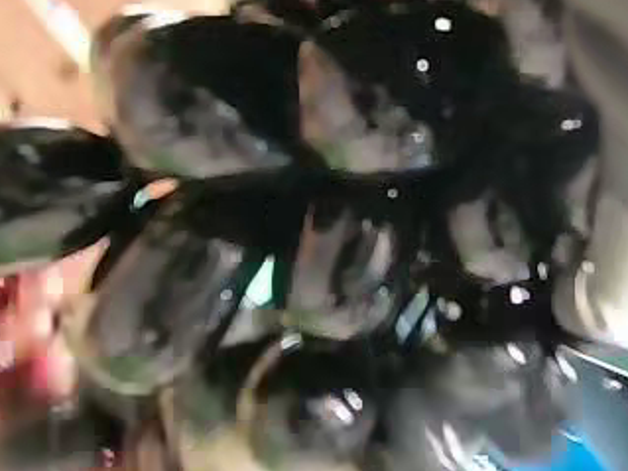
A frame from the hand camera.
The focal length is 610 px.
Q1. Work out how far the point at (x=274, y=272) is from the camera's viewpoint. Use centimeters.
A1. 9.8 centimeters

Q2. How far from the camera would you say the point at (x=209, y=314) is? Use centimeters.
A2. 9.2 centimeters

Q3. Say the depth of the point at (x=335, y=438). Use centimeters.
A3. 10.6 centimeters

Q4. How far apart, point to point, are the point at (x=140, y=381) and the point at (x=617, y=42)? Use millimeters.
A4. 76 millimeters

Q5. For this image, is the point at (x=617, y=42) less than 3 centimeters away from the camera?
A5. No

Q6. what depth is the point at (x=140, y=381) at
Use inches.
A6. 3.7 inches

